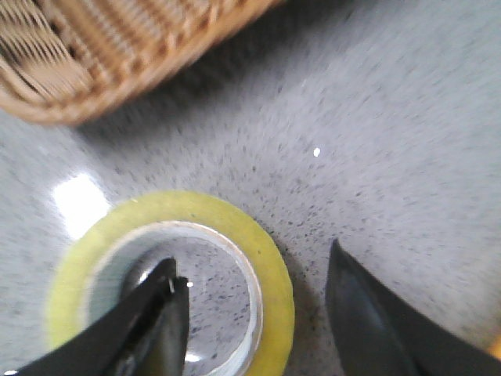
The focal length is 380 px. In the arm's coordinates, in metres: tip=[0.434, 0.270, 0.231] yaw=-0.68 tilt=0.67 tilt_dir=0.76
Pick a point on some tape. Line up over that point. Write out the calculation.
Tape: at (173, 205)
Where the gripper would land: (237, 293)
Offset right in the image ~ -0.034 m
Offset up in the image ~ 0.038 m
Image right, in the arm's axes = (cos(yaw), sin(yaw)) = (cos(-0.68), sin(-0.68)) = (0.778, -0.629)
Image up, in the arm's axes = (-sin(yaw), cos(yaw)) = (0.629, 0.778)
Move = offset right * image right + offset up * image up = -0.034 * (0.778, -0.629) + 0.038 * (0.629, 0.778) = (-0.003, 0.051) m
New position = tip + move = (0.434, 0.270) + (-0.003, 0.051) = (0.431, 0.321) m
Distance to move = sqrt((-0.003)**2 + 0.051**2) = 0.051 m
Lined up before moving (within 0.02 m)? 0.051 >= 0.02, so no
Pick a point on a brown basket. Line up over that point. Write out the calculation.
Brown basket: at (77, 58)
Where the gripper would land: (237, 293)
Offset right in the image ~ -0.097 m
Offset up in the image ~ 0.135 m
Image right, in the arm's axes = (cos(yaw), sin(yaw)) = (cos(-0.68), sin(-0.68)) = (0.778, -0.629)
Image up, in the arm's axes = (-sin(yaw), cos(yaw)) = (0.629, 0.778)
Move = offset right * image right + offset up * image up = -0.097 * (0.778, -0.629) + 0.135 * (0.629, 0.778) = (0.009, 0.166) m
New position = tip + move = (0.434, 0.270) + (0.009, 0.166) = (0.443, 0.436) m
Distance to move = sqrt(0.009**2 + 0.166**2) = 0.166 m
Lined up before moving (within 0.02 m)? 0.166 >= 0.02, so no
